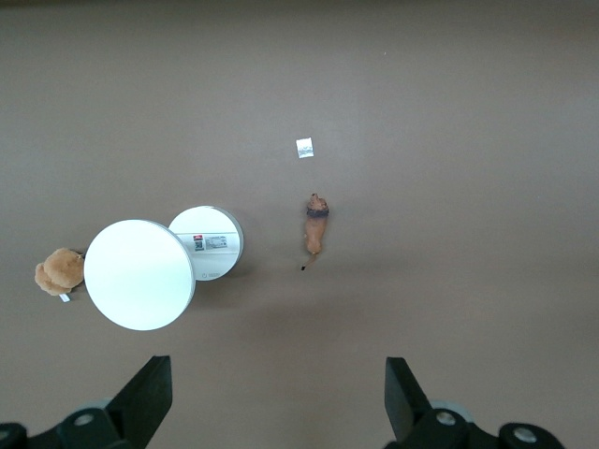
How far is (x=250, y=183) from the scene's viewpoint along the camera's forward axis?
596 millimetres

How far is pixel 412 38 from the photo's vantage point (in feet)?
1.87

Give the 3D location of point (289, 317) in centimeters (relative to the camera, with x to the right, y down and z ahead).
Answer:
(-2.2, 15.2, 61.9)

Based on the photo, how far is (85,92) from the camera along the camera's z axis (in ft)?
1.90

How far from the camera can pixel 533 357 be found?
2.052 feet

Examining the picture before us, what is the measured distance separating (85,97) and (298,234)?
1.341ft

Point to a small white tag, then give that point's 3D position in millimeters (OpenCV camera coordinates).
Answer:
(304, 148), at (4, -130, 589)

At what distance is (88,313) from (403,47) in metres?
0.69

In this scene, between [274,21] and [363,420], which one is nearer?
[274,21]

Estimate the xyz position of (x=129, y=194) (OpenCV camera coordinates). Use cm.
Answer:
(-28.6, -5.7, 59.8)

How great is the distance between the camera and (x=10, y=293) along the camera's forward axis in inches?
24.26

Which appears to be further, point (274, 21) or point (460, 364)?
point (460, 364)

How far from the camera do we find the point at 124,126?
586 mm

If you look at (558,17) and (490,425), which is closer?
(558,17)

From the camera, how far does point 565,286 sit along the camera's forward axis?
0.61m

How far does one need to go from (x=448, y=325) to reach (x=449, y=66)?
428 millimetres

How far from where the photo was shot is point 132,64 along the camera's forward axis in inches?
22.62

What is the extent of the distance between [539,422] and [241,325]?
21.87 inches

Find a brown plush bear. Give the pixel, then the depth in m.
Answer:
(57, 271), 0.572 m
